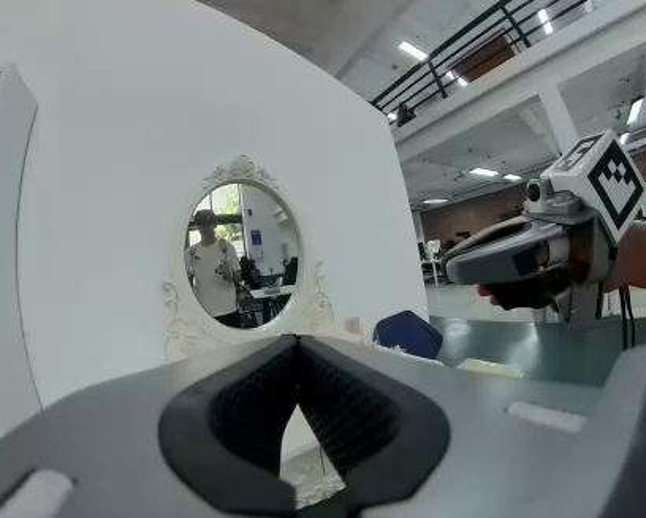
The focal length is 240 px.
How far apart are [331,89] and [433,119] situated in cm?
259.8

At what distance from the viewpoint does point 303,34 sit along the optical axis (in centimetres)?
263.2

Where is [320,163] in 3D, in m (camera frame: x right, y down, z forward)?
(-0.005, -0.444, 1.063)

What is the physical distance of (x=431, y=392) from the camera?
0.210 feet

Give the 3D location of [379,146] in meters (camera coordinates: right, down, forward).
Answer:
(0.348, -0.660, 1.320)

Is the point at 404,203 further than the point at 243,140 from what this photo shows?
Yes

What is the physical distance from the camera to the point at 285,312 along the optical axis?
908 millimetres

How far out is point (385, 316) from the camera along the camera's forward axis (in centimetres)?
120.9

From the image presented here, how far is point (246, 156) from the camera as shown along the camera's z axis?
32.65 inches

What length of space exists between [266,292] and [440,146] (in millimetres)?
3696

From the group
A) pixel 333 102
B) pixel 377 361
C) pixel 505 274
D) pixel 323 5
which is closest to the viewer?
pixel 377 361

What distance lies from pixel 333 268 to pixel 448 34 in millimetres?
4233

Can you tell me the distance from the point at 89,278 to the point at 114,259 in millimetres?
107

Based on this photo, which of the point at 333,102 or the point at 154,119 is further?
the point at 333,102

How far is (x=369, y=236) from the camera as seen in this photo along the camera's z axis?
1193 mm

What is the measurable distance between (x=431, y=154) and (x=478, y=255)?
13.921 feet

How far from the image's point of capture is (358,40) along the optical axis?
2692 mm

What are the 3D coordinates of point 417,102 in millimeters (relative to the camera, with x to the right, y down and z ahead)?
(1599, -2475, 3293)

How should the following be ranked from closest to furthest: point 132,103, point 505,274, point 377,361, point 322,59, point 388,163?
point 377,361 < point 505,274 < point 132,103 < point 388,163 < point 322,59

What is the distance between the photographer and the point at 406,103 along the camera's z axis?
328.6 cm

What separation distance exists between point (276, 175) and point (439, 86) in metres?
3.36

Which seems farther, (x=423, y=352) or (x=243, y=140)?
(x=423, y=352)

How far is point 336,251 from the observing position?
1066 millimetres
